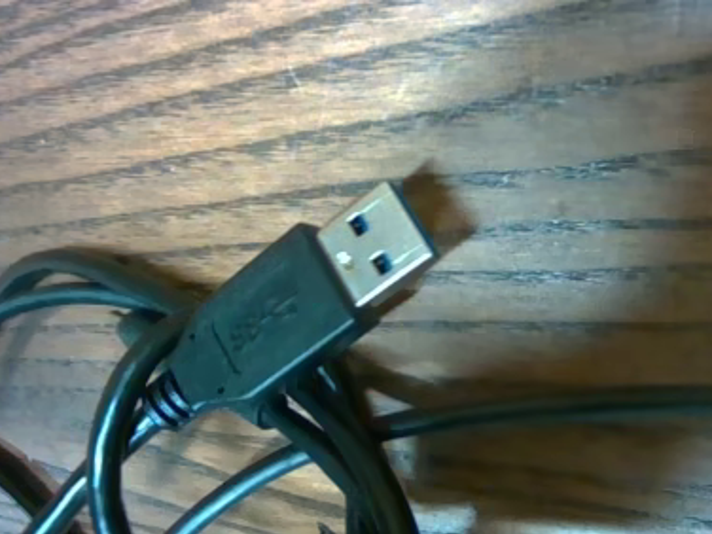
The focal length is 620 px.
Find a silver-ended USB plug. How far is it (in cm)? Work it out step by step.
Pixel: (377, 245)
Endpoints: (349, 207), (403, 287)
Span in pixels = √((403 − 349)² + (287 − 207)²) = 97 px
Real span ≈ 1.2 cm
Distance = focal length × real span ÷ span in pixels = 620 × 1.2 ÷ 97 = 7.7 cm
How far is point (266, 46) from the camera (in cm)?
9.2
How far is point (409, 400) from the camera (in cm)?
10.2
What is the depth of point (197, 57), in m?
0.096
